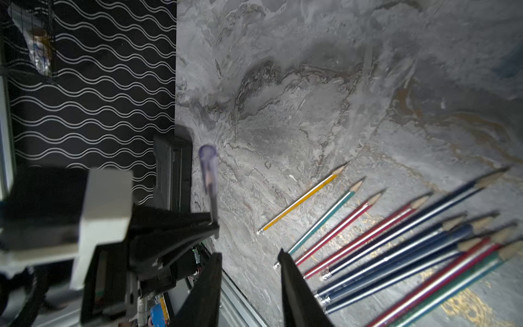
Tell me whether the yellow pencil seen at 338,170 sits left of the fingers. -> No.
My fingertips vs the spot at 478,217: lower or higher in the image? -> Lower.
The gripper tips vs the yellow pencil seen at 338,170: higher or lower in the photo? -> Lower.
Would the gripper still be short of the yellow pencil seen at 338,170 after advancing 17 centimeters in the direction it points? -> No.
